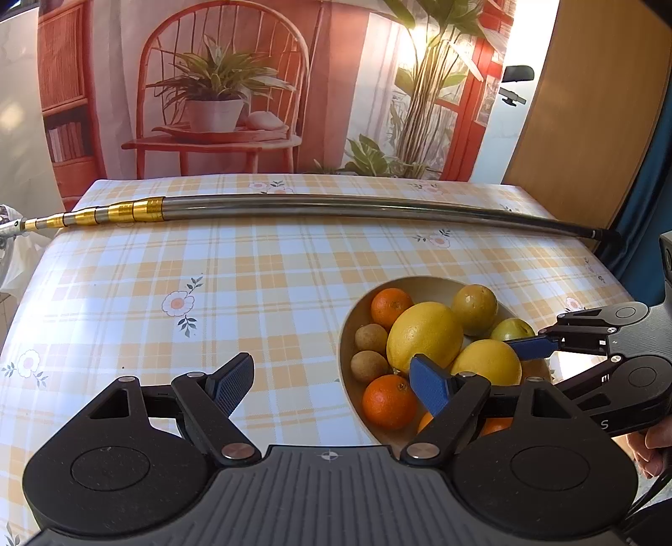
far object point (432, 525) vs point (66, 326): Point (66, 326).
viewer distance to point (282, 357): 0.243 m.
point (87, 399) distance from viewpoint: 0.179 m.
camera depth of point (247, 107): 0.637 m.
point (263, 482) z distance from camera: 0.051 m.
camera range to point (241, 82): 0.587 m.
